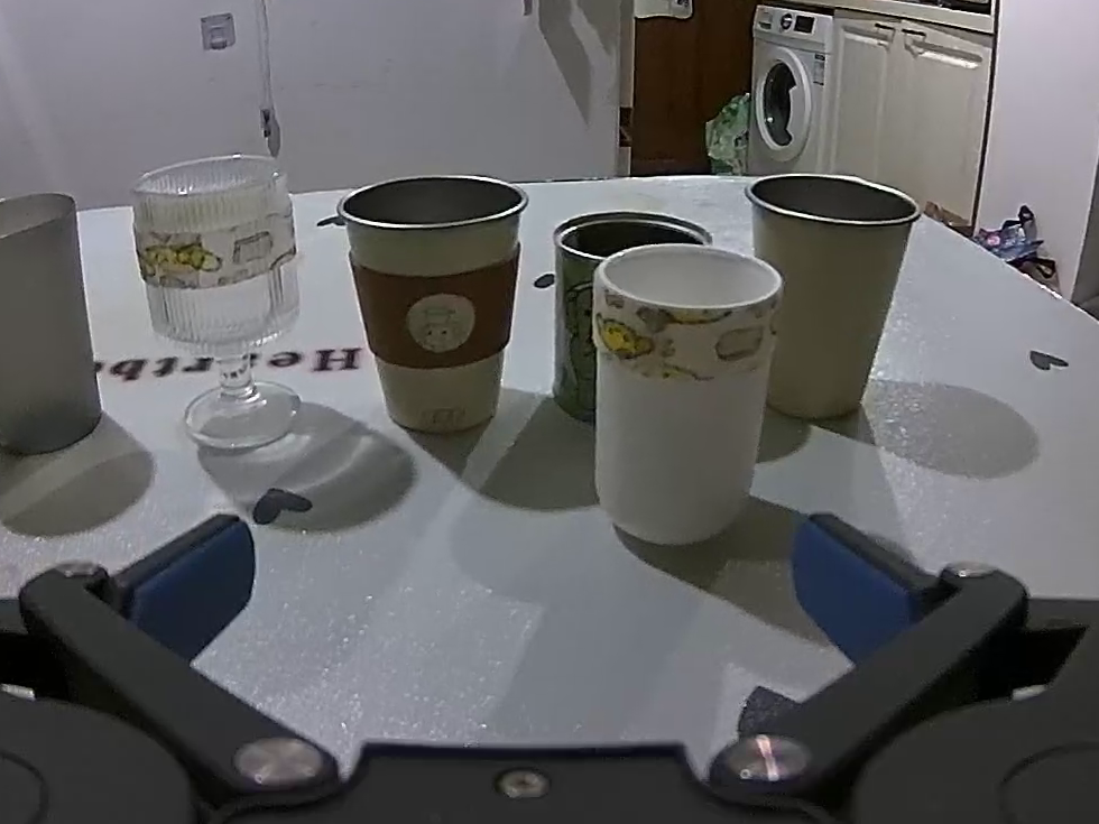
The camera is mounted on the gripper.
Question: In the picture, would the grey tumbler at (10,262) be moved right or left to get to the white cup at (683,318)?
Answer: right

Question: Is the 1 inch finger gap too small to fit the white cup? Reply YES or NO.
Answer: YES.

